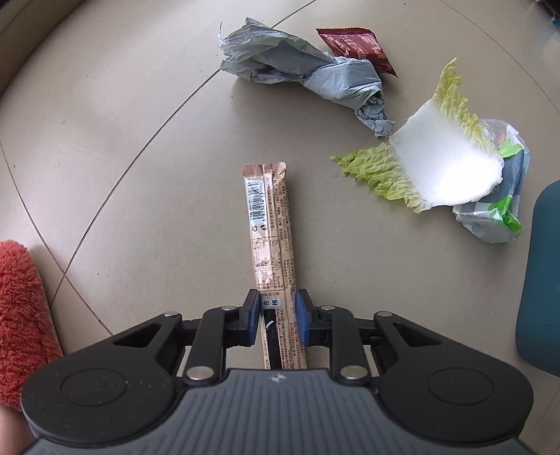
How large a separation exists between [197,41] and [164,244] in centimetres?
20.8

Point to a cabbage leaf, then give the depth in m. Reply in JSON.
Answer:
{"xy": [441, 164], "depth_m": 0.173}

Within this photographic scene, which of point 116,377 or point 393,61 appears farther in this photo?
point 393,61

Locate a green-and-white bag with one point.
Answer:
(504, 209)

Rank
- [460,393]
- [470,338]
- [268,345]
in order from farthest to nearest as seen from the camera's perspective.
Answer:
[470,338] > [268,345] > [460,393]

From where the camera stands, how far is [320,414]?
45mm

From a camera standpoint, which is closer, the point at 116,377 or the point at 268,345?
the point at 116,377

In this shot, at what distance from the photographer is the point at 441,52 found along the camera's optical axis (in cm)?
19.1

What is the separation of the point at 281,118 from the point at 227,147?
0.048 m

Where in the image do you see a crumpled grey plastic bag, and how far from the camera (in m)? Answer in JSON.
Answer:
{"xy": [298, 66], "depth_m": 0.159}

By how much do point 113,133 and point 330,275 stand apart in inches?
8.91

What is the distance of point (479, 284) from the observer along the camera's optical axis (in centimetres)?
17.2

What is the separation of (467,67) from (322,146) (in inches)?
8.39

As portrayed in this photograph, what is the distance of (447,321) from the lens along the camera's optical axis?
16.9 centimetres

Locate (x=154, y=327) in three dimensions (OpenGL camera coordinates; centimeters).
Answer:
(-4.6, -3.6, -8.4)

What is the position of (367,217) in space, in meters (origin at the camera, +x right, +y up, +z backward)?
(0.064, 0.010, -0.182)

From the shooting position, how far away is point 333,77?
15.6 centimetres

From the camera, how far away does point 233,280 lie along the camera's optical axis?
17.7 cm

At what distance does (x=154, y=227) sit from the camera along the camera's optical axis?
0.183 metres

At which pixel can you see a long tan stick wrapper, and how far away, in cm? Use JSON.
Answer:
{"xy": [269, 224], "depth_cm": 14.8}

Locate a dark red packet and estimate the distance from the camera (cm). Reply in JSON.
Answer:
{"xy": [356, 46], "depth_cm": 18.0}

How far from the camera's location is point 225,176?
187mm

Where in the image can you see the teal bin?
(542, 280)
